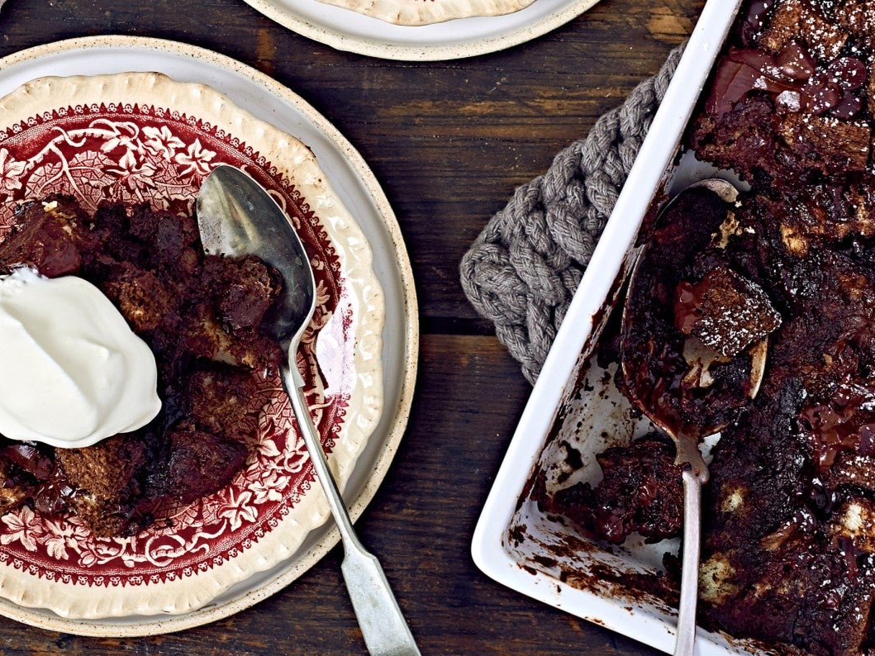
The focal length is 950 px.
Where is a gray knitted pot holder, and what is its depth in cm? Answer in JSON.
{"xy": [557, 227], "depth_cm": 37.3}
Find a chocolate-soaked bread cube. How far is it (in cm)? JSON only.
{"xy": [629, 493], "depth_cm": 37.7}
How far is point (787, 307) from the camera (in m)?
0.353
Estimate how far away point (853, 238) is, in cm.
34.2
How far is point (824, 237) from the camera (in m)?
0.342
